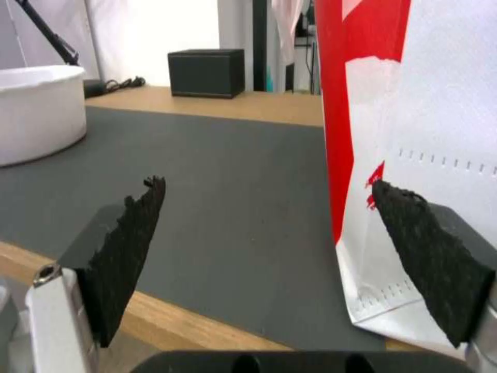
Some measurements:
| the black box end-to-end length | 22.8 cm |
